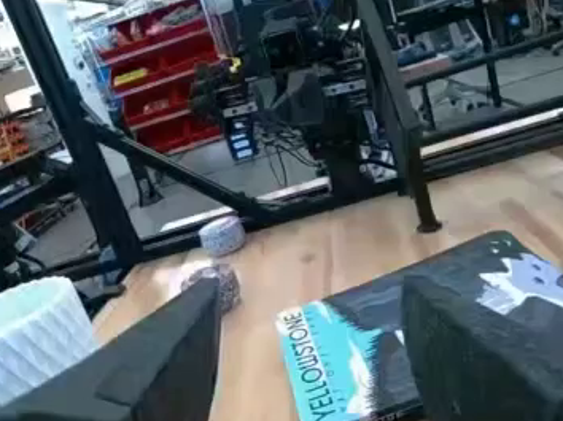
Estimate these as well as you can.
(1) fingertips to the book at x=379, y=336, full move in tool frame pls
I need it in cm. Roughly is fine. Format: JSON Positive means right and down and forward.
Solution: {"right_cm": 7, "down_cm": 16, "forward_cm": 23}
